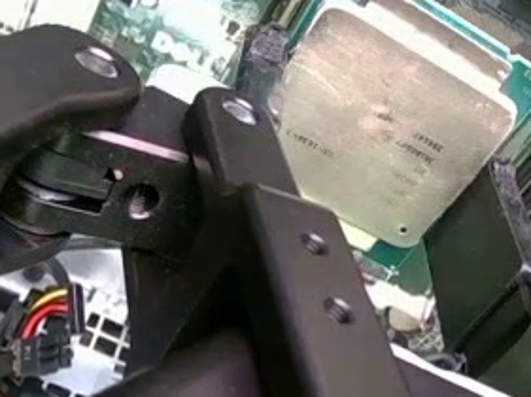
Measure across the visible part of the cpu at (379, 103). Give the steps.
Real span ~ 4.3 cm
Endpoints: (296, 49), (479, 169)
Span in pixels = sqrt((479 - 296)**2 + (169 - 49)**2) = 219 px
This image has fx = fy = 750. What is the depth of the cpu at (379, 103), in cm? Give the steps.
Distance from the camera = focal length * real span / span in pixels = 750 * 4.3 / 219 = 14.7 cm
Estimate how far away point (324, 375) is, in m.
0.073
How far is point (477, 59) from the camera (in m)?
0.139
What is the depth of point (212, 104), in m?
0.113
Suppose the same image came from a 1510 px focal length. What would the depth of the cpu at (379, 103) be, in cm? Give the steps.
Distance from the camera = focal length * real span / span in pixels = 1510 * 4.3 / 219 = 29.6 cm
